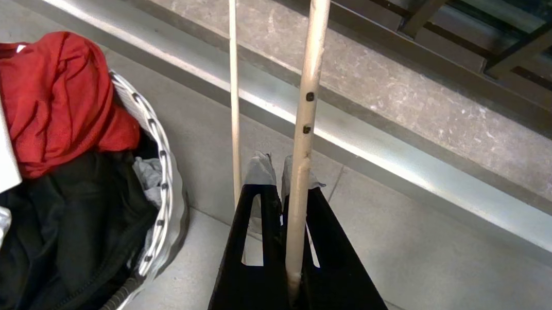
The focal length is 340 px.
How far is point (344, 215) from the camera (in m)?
0.717
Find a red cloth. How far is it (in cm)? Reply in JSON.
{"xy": [66, 118], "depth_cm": 34.4}
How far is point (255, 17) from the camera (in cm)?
47.5
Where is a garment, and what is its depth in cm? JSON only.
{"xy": [84, 215], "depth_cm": 34.6}
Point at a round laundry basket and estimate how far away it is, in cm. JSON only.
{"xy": [153, 263], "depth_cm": 33.5}
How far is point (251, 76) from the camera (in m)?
0.598
